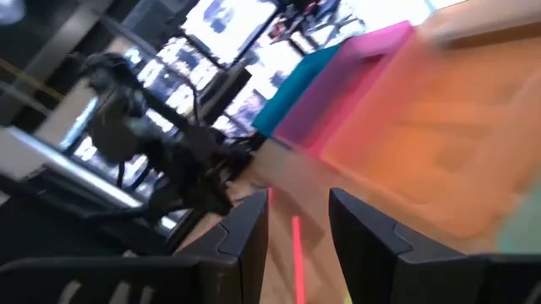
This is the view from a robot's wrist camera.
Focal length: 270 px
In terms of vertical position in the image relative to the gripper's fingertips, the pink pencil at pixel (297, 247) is further down.
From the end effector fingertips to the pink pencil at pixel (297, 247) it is 0.297 m.
